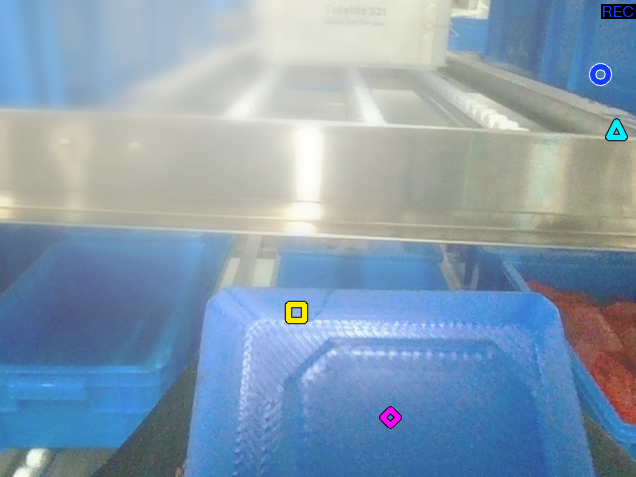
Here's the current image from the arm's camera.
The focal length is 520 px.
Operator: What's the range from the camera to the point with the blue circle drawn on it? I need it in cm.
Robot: 63.4 cm
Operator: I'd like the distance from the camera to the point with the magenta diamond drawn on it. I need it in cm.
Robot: 6.3 cm
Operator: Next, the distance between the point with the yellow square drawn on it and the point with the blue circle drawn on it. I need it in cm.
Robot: 70.1 cm
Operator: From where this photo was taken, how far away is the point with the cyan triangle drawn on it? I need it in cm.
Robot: 47.6 cm
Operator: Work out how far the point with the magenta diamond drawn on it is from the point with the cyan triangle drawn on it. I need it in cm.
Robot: 50.7 cm
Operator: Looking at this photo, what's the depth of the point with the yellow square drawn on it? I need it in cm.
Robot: 6.6 cm
